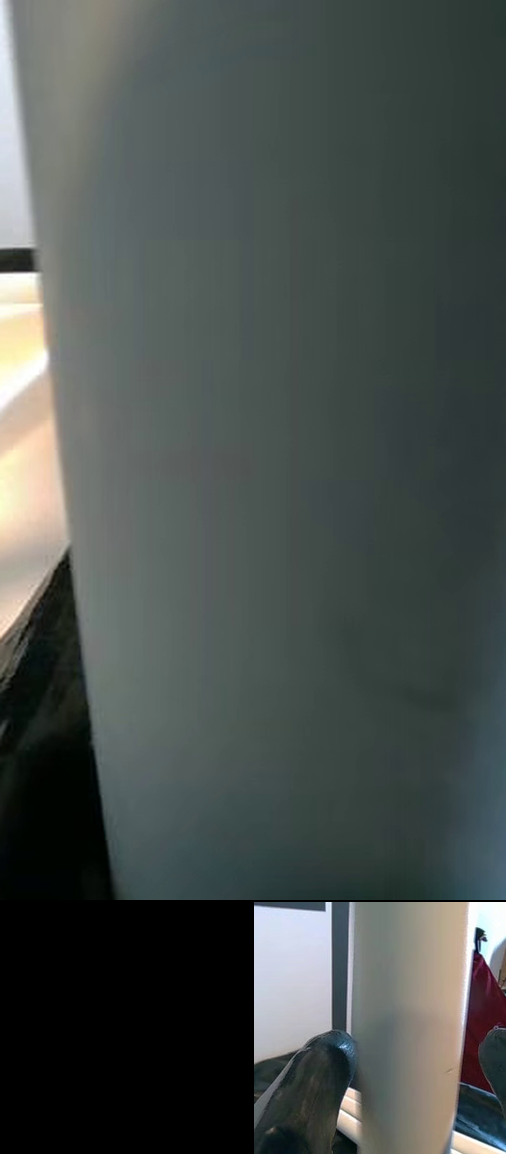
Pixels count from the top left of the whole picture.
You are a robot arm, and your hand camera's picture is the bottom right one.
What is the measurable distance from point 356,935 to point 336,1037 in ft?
0.106

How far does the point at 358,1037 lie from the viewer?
0.094 m

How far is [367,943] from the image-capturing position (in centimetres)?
8.5

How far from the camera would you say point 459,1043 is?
0.089 metres

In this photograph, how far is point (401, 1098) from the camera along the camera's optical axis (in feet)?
0.299

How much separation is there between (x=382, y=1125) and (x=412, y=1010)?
40 mm

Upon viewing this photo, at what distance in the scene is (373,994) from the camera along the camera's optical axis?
8.8 cm

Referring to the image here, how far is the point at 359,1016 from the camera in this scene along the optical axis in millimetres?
93

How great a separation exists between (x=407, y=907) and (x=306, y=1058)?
5.0cm

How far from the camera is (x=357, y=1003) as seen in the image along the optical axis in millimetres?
93

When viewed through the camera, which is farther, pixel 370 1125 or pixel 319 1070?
pixel 370 1125

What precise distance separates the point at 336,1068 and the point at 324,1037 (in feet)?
0.042

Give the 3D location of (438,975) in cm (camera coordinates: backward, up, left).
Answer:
(-8.4, 1.6, -1.8)

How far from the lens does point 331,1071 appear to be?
75 mm

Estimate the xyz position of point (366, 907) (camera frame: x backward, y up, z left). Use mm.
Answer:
(-83, 35, 4)

